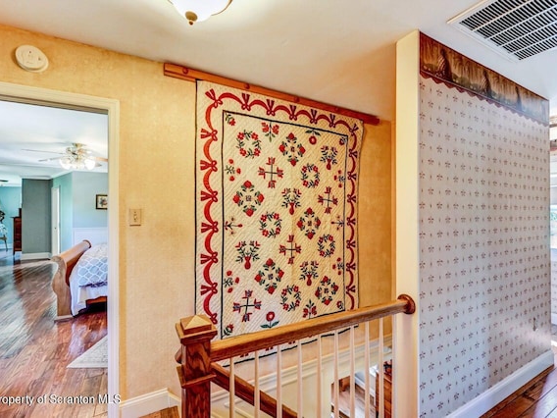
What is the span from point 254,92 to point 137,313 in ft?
5.72

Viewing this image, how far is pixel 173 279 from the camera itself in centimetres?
172

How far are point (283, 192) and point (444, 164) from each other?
1.10 metres

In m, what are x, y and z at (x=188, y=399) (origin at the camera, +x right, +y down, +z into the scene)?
(-0.31, 0.66, 0.90)

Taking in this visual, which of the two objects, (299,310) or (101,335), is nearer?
(299,310)

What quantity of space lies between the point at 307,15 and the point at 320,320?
4.83ft

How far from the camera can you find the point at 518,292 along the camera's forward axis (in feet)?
6.90

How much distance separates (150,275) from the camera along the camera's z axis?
165 centimetres

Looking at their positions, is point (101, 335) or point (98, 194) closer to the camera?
point (101, 335)

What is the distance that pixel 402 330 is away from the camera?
150cm

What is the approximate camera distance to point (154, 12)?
4.12ft

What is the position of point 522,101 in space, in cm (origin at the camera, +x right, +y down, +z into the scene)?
(190, -84, 219)

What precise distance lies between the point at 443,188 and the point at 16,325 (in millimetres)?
4537

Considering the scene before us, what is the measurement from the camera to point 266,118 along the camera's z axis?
2095mm

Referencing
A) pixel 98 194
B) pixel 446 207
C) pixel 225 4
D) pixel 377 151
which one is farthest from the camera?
pixel 98 194

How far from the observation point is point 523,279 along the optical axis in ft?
7.04

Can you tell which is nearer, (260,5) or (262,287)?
(260,5)

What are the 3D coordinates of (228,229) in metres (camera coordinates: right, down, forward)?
(-0.37, 0.15, 1.91)

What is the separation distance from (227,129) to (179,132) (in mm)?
343

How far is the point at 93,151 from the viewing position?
4.26m

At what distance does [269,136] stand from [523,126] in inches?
78.2

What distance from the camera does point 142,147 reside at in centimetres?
164

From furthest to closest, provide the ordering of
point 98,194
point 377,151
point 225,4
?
point 98,194, point 377,151, point 225,4
